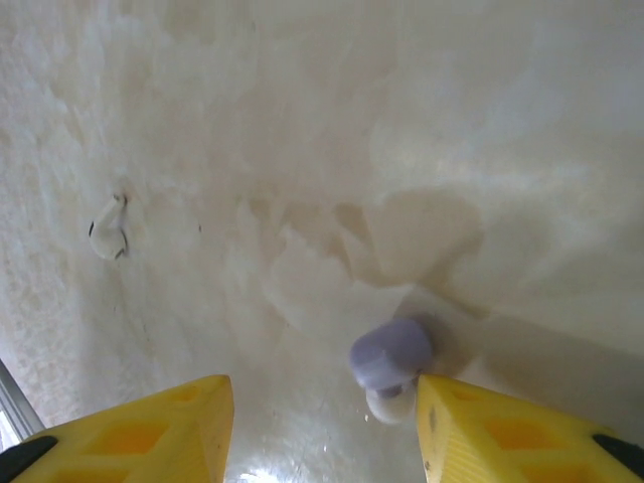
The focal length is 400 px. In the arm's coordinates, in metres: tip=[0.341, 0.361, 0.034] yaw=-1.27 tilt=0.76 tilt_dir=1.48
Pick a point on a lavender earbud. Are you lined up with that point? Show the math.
Lavender earbud: at (390, 352)
Spot straight below the gripper: (350, 379)
Offset right in the image ≈ 0.010 m
Offset up in the image ≈ 0.009 m
Image right, in the arm's axes = (cos(yaw), sin(yaw)) = (cos(-1.27), sin(-1.27)) = (0.296, -0.955)
Image up, in the arm's axes = (-sin(yaw), cos(yaw)) = (0.955, 0.296)
Move = offset right × image right + offset up × image up = 0.010 × (0.296, -0.955) + 0.009 × (0.955, 0.296) = (0.012, -0.007) m
Goal = tip + move = (0.341, 0.361) + (0.012, -0.007) = (0.353, 0.354) m
Length of the move = √(0.012² + (-0.007)²) = 0.014 m
Lined up (within 0.02 m)? 0.014 < 0.02, so yes
